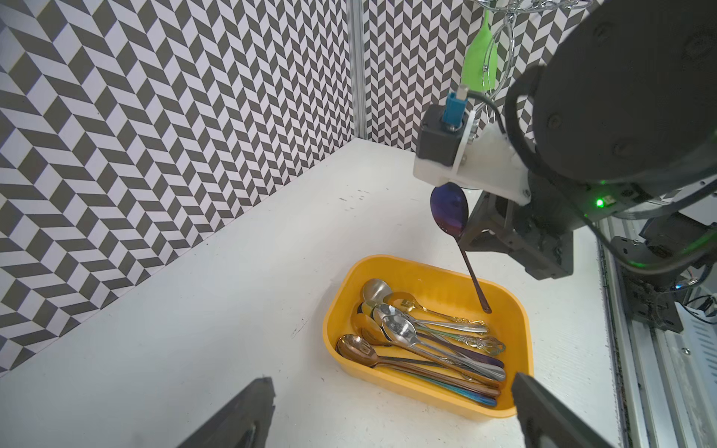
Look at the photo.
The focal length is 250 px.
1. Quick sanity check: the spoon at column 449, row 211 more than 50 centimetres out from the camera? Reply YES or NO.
NO
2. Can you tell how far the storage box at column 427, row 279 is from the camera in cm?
38.0
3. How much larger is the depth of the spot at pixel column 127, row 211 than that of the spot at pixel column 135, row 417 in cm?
10.1
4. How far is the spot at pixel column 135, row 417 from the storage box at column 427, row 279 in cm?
39.7
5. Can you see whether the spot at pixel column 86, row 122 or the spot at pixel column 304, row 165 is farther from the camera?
spot at pixel column 304, row 165
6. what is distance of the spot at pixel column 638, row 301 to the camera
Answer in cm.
38.8
